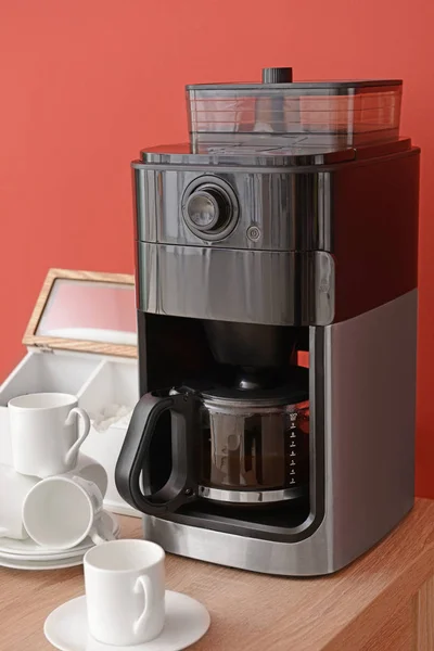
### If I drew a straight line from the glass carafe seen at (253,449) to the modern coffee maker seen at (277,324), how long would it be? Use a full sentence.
The glass carafe seen at (253,449) and the modern coffee maker seen at (277,324) sit about 0.12 m from each other.

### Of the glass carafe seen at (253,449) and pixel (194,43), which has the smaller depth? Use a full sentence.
Comparing the glass carafe seen at (253,449) and pixel (194,43), the smaller distance from the camera belongs to the glass carafe seen at (253,449).

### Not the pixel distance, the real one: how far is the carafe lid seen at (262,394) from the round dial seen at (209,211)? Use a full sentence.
The straight-line distance between the carafe lid seen at (262,394) and the round dial seen at (209,211) is 0.17 m.

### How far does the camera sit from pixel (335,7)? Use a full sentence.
Measured from the camera, pixel (335,7) is 1.53 m away.

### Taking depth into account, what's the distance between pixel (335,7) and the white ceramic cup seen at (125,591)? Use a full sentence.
Measured in 3D, the distance from pixel (335,7) to the white ceramic cup seen at (125,591) is 0.63 m.

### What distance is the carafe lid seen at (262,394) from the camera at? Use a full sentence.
As far as I can tell, the carafe lid seen at (262,394) is 1.33 m from the camera.

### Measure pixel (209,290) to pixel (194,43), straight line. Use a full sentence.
The real-world distance between pixel (209,290) and pixel (194,43) is approximately 0.44 m.

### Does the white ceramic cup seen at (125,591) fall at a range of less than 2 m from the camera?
yep

